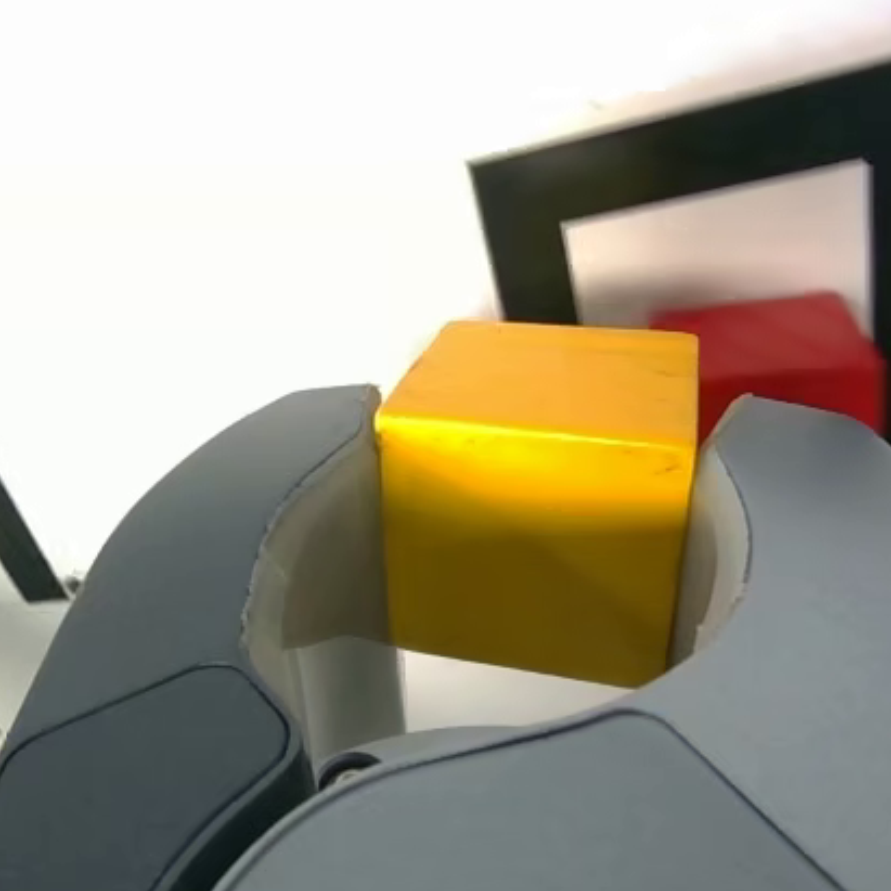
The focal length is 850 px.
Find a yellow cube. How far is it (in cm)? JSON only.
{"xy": [547, 497], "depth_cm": 10.3}
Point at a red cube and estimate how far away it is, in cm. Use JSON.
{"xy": [779, 360], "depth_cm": 16.0}
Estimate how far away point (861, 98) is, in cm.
16.5
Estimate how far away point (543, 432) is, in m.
0.101
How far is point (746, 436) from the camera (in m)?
0.096
